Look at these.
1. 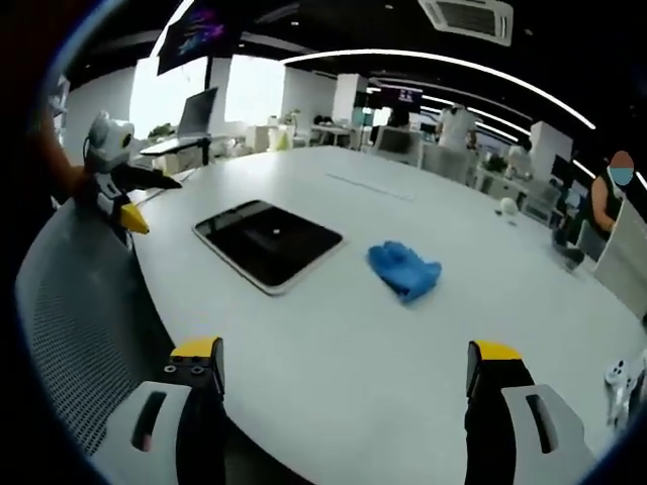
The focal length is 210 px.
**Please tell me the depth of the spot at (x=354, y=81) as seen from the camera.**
488 cm

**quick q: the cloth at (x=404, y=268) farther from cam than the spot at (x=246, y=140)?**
no

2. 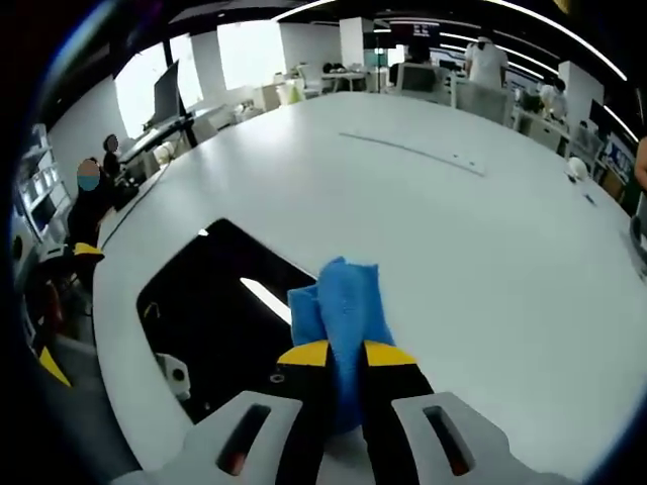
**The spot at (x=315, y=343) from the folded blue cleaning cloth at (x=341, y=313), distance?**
2 cm

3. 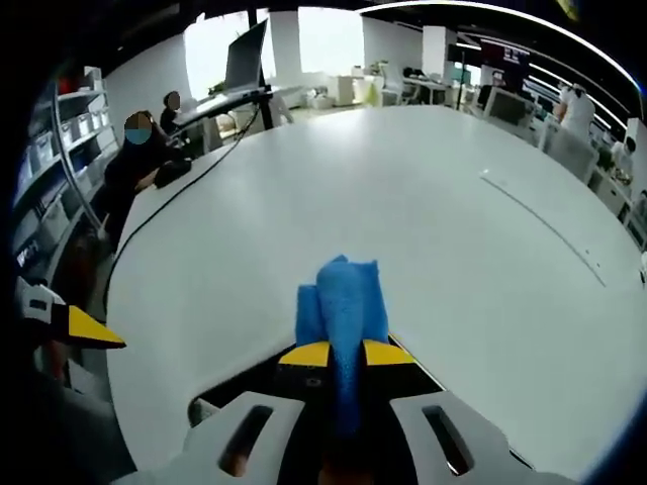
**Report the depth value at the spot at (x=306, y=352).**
9 cm

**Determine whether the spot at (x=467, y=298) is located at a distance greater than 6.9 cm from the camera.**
yes

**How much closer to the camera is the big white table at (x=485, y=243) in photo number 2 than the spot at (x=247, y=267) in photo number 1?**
7 cm

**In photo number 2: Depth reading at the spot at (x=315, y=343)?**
10 cm

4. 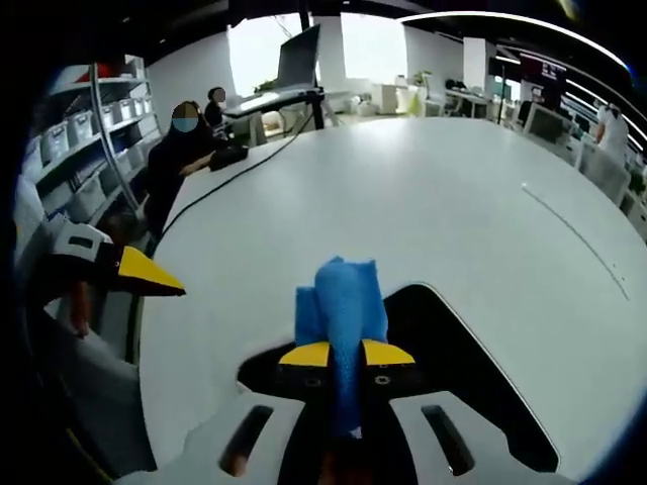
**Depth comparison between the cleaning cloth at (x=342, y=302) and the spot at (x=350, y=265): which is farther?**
the spot at (x=350, y=265)

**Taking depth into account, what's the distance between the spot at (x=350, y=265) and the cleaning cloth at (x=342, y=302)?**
3 cm

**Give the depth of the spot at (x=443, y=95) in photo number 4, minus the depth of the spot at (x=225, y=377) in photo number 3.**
226 cm

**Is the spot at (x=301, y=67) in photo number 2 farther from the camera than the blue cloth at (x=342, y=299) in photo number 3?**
yes

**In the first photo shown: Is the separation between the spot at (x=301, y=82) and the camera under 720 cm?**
yes

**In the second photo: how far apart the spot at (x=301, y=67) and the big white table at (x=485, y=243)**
394 cm

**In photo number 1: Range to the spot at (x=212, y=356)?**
8 cm

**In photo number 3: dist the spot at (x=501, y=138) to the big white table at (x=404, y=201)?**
59 cm

